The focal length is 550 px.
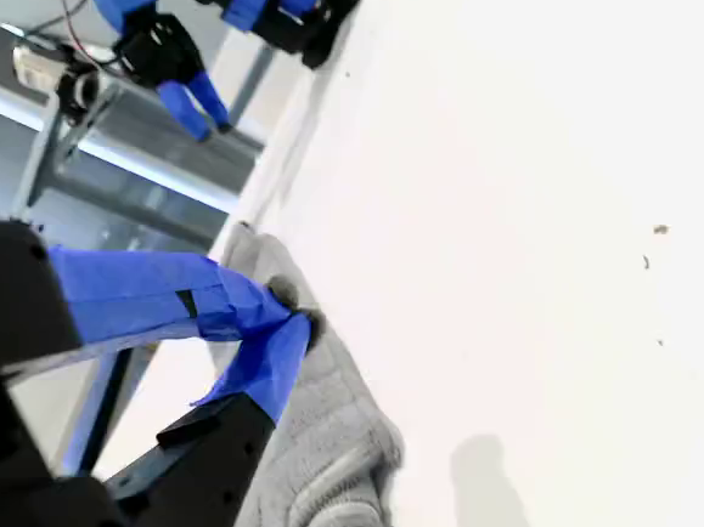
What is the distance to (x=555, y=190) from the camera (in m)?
0.174

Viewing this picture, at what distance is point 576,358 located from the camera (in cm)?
13.7

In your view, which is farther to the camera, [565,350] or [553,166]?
[553,166]

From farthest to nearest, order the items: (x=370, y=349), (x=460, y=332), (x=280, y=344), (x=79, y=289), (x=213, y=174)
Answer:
1. (x=213, y=174)
2. (x=370, y=349)
3. (x=460, y=332)
4. (x=280, y=344)
5. (x=79, y=289)

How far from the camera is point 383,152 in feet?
1.065

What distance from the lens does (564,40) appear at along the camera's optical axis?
0.206m

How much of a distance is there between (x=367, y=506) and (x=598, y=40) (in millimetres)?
169

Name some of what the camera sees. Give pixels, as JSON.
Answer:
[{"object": "towel", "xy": [328, 457]}]

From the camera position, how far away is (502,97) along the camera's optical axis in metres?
0.228

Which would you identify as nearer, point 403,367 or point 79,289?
point 79,289

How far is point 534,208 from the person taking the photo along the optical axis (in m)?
0.178

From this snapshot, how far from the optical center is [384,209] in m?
0.283

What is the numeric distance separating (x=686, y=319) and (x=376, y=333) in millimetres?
128

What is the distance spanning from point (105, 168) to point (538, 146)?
8.264ft

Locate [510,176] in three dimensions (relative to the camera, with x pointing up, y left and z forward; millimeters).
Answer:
(31, -57, 198)

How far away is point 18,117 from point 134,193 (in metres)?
0.541

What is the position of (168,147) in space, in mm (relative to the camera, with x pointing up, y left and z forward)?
(523, 827, 2471)

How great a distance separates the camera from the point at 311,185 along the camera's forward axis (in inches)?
17.11
